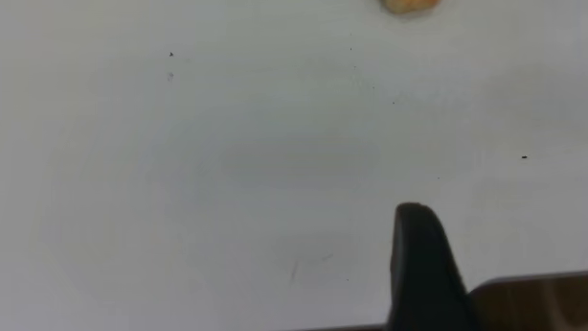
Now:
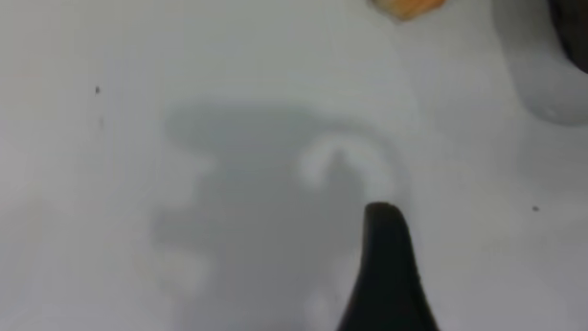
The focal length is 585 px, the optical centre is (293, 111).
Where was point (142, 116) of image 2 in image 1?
[201, 74]
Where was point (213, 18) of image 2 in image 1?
[262, 13]
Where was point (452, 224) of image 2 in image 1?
[452, 168]
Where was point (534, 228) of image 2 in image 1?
[526, 176]
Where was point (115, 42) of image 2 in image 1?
[188, 25]
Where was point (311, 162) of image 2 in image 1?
[333, 114]
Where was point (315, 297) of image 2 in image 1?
[331, 219]
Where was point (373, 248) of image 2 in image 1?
on the gripper
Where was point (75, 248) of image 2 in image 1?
[133, 164]
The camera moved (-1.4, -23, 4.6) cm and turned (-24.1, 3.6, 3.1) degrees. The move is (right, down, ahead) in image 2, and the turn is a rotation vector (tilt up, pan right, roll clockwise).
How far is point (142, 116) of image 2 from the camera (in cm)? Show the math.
Match in image 1: (201, 74)
Lens distortion: small
With the camera's turn undone = (201, 74) rotated by (24.1, -3.6, -3.1) degrees = (139, -191)
Disparity in y = -191 - 116 = -307 px
Pixels from centre = -191 - 111 = -302 px
Depth = (focal length × move down - pixels from centre × move ahead) / disparity = (585 × (-23) - (-302) × 4.6) / (-307) = (-13455 - (-1389.2)) / (-307) = -12065.8 / (-307) = 39.3 cm
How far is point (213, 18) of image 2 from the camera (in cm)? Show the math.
Match in image 1: (262, 13)
Lens distortion: small
With the camera's turn undone = (262, 13) rotated by (24.1, -3.6, -3.1) degrees = (201, -276)
Disparity in y = -276 - 18 = -294 px
Pixels from centre = -276 - 111 = -387 px
Depth = (focal length × move down - pixels from centre × move ahead) / disparity = (585 × (-23) - (-387) × 4.6) / (-294) = (-13455 - (-1780.2)) / (-294) = -11674.8 / (-294) = 39.7 cm
